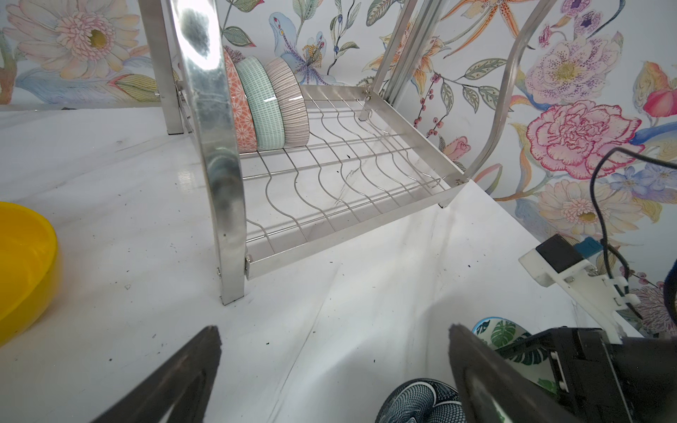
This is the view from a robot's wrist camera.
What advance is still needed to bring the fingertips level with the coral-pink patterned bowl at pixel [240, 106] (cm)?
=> About 21.6 cm
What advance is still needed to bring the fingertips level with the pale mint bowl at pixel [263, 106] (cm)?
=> About 23.6 cm
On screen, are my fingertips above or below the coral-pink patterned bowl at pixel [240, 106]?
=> Below
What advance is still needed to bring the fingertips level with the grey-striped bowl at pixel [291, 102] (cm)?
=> About 25.7 cm
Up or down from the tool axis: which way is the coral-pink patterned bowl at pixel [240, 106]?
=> Up
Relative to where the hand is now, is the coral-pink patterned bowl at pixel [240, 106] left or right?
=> Left
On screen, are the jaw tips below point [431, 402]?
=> No
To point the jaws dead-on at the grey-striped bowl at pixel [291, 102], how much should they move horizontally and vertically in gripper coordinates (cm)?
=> 5.0 cm left / 6.2 cm up
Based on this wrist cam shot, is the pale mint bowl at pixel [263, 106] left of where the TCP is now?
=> Yes
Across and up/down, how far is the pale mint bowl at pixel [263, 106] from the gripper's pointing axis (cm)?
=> 7.9 cm left / 6.1 cm up
